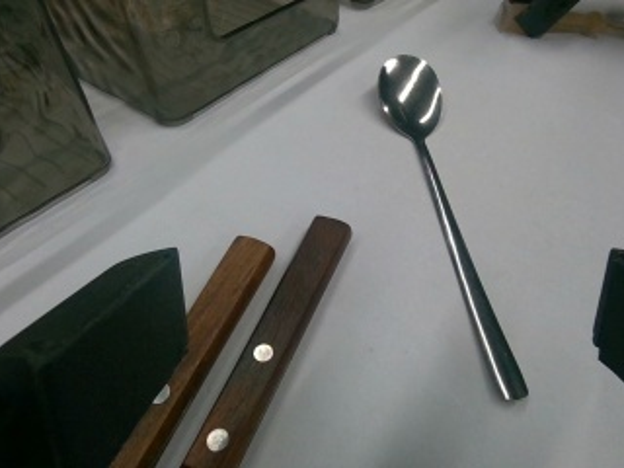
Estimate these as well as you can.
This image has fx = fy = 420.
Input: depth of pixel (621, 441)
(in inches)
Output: I'd estimate 4.9 inches.
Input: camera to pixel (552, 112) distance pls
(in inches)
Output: Pixel (552, 112) sits about 9.3 inches away.
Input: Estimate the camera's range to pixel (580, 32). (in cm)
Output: 30.0 centimeters, roughly.
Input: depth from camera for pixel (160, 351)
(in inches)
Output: I'd say 3.2 inches.
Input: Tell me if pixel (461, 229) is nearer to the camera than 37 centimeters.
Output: yes
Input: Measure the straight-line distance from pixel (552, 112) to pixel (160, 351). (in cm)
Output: Close to 24.9 centimeters.
